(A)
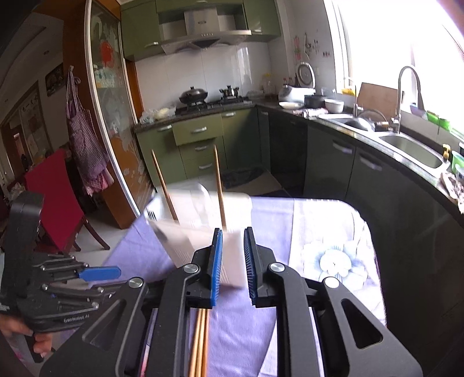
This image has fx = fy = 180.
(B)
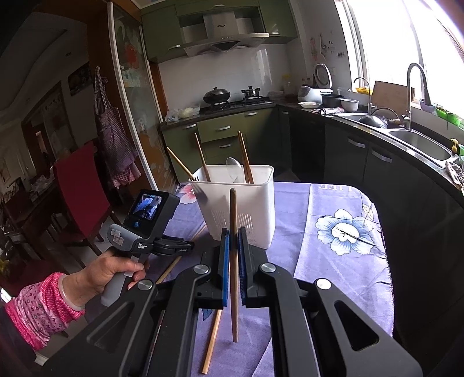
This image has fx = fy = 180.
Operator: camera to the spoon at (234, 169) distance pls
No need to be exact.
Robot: 332 mm
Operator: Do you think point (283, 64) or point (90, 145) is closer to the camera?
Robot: point (90, 145)
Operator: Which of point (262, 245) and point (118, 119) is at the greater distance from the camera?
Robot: point (118, 119)
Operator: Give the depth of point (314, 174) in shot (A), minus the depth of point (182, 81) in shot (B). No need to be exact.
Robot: -910 mm
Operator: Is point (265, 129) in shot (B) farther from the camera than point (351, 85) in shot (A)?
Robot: yep
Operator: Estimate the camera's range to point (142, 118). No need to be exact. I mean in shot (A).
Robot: 1719 mm
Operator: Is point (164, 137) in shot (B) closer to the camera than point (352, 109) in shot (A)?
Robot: nope
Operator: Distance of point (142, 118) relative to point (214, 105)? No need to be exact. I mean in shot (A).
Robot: 829 mm
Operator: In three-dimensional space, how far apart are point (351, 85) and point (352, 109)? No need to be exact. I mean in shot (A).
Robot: 289 mm
